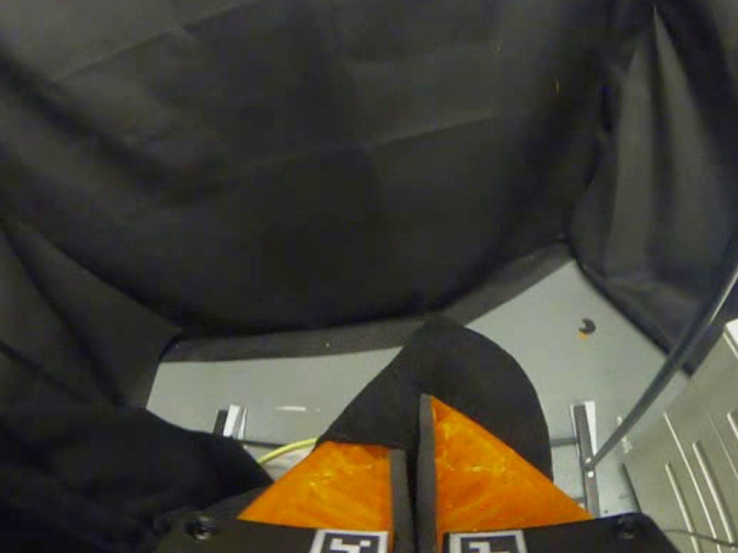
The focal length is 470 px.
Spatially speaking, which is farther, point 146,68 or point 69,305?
point 69,305

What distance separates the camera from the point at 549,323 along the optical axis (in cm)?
103.4

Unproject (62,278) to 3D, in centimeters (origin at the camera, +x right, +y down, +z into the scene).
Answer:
(-76.0, 3.9, 95.4)

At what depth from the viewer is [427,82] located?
2.484 feet

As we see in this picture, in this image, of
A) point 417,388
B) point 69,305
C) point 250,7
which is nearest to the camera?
point 417,388

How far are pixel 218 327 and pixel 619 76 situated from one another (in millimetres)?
1171

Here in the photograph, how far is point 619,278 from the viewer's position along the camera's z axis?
3.252 ft

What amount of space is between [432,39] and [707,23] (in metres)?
0.534

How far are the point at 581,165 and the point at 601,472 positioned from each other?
2.541ft

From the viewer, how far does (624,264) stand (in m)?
0.974

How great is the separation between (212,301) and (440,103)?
0.734 meters

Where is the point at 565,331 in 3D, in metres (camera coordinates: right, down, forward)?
(0.455, 0.160, 1.005)

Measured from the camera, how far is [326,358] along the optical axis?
1.105m

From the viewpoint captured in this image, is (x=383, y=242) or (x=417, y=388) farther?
(x=383, y=242)

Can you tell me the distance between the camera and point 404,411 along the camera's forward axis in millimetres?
132

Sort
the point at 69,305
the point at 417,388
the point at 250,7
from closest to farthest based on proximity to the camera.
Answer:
the point at 417,388 < the point at 250,7 < the point at 69,305

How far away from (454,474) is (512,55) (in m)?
0.849

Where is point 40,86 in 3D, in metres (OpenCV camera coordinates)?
(-0.705, -0.403, 0.695)

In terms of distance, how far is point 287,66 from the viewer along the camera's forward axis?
73.2cm

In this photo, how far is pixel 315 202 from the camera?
0.913 m

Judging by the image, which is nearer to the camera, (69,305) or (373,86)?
(373,86)

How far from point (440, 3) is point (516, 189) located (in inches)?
19.38

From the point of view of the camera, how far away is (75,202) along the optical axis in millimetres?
883
